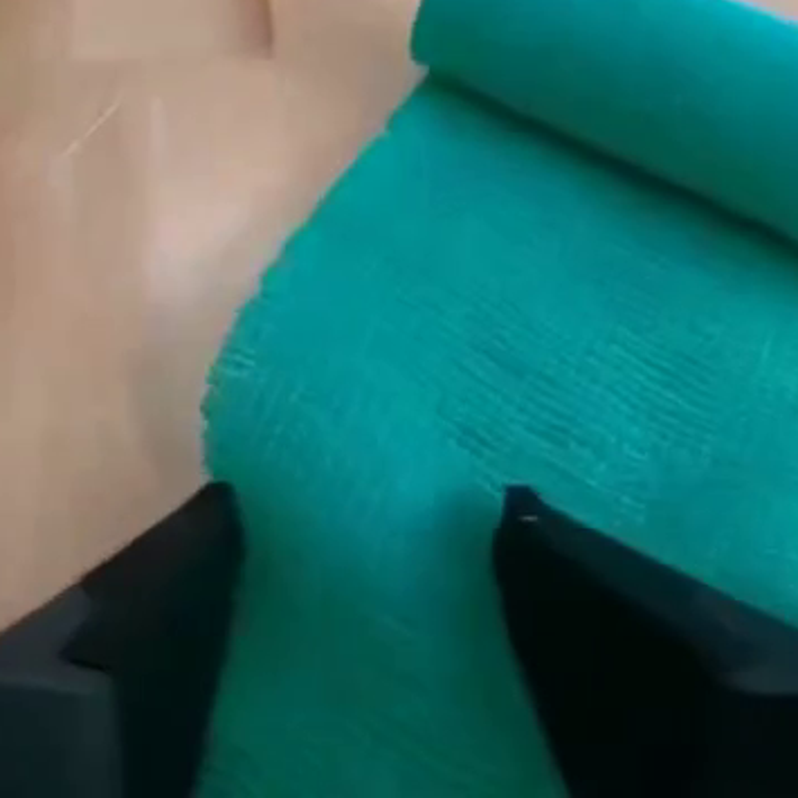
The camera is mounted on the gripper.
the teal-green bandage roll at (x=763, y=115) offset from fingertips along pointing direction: 1.4 cm.
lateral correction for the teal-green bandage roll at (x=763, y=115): Right by 5.5 cm.
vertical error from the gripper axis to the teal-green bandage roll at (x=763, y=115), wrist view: Up by 5.7 cm.
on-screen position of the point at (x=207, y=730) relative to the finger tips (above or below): Below.
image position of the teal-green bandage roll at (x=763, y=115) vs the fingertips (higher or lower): Higher.
